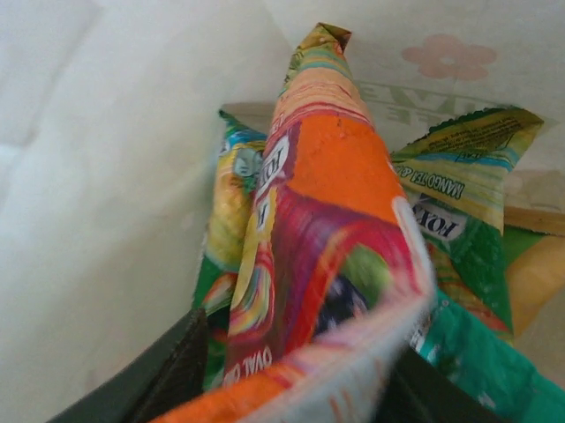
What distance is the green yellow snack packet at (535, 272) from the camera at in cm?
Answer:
13.7
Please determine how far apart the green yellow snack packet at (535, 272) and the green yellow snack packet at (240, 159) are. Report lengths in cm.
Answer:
12.6
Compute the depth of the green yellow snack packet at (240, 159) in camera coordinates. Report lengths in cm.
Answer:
13.6
